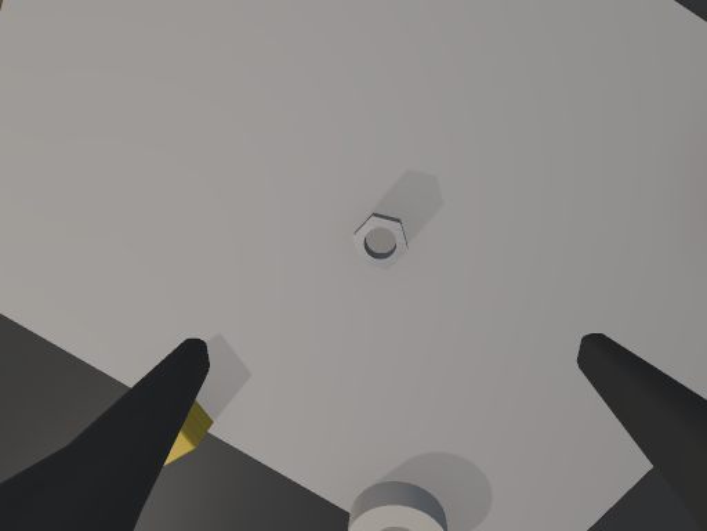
1. How far away from the viewer does the nut at (374, 256) sit?
22.1 cm.
2. How far away from the viewer does point (391, 10) sit?
19.9 cm.
3. How far away from the viewer does point (655, 250) sit?
21.5 cm.
4. How far away from the viewer does point (101, 80) sit?
22.2 cm.
5. How far away from the viewer does point (611, 307) sit?
22.5 cm.
